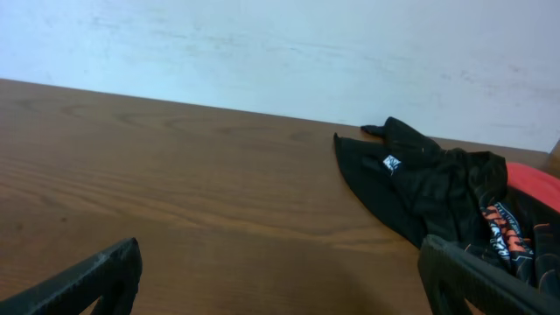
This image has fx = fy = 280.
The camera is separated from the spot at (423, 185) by 0.38 m.
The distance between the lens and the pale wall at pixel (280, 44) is 0.55 m.
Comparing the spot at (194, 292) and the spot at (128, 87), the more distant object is the spot at (128, 87).
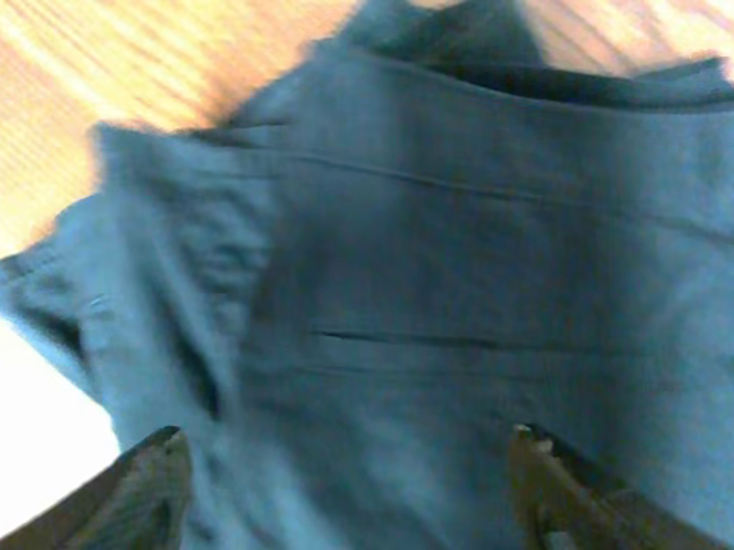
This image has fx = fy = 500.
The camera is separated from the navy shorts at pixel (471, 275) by 0.22 m.
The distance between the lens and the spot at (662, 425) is 0.23 m.
